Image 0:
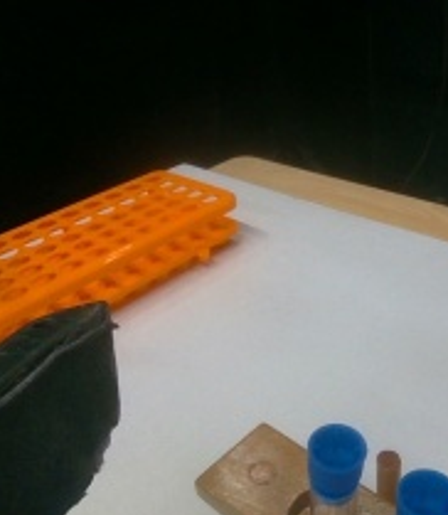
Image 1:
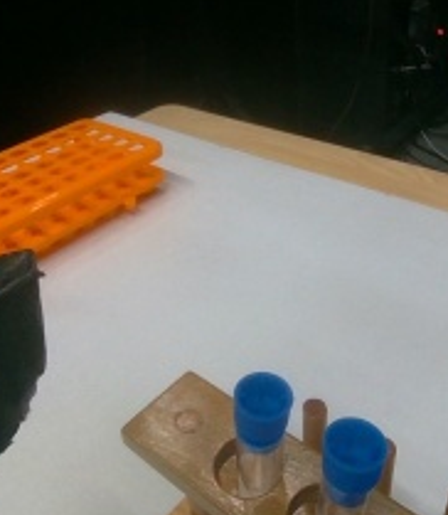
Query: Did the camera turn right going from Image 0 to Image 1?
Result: yes
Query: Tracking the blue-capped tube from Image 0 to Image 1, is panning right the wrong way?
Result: yes
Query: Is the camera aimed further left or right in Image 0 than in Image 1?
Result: left
